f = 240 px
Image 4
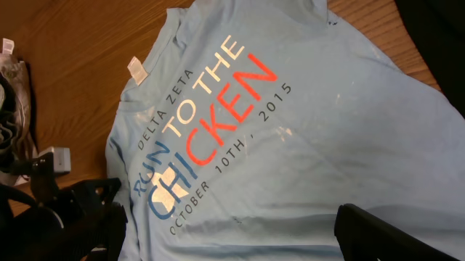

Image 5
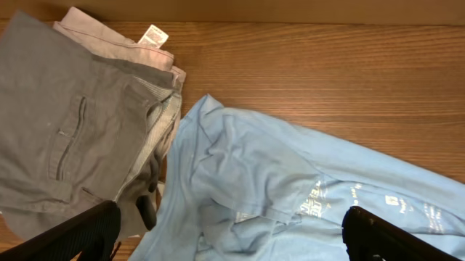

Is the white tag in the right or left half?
Left
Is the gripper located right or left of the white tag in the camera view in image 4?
Right
